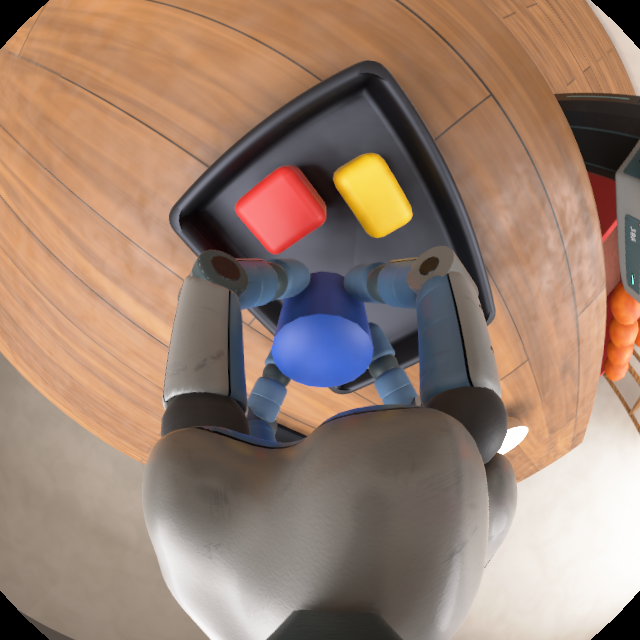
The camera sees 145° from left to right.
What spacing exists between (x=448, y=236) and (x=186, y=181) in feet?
0.819

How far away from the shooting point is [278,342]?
0.124m

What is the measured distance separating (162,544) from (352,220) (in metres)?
0.224

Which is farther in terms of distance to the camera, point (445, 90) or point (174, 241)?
point (174, 241)

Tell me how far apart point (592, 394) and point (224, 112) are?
1066 mm

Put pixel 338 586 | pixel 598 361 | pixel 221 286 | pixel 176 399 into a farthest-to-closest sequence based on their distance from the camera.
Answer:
pixel 598 361 → pixel 221 286 → pixel 176 399 → pixel 338 586

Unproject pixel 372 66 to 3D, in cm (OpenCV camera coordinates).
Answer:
(3.3, -16.1, 10.0)

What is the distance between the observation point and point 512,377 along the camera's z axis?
347 millimetres

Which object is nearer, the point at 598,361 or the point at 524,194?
the point at 524,194

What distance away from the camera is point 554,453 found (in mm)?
742

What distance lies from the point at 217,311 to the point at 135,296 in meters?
0.286

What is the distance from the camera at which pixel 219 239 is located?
0.205 metres

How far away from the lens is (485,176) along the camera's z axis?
0.581 ft

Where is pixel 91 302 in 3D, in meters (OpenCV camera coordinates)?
(-0.342, -0.026, 0.268)

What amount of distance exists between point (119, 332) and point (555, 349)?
0.727 meters

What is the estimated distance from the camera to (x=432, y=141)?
0.423ft

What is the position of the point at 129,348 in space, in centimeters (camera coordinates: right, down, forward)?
(-30.1, 4.5, 31.9)

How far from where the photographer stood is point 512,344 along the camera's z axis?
30.1cm

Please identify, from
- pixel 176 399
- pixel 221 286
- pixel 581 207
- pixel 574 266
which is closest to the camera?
pixel 176 399

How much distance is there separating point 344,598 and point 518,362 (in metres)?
0.450

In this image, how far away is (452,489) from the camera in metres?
0.024

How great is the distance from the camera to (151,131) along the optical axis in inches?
6.04

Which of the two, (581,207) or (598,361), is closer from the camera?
(581,207)
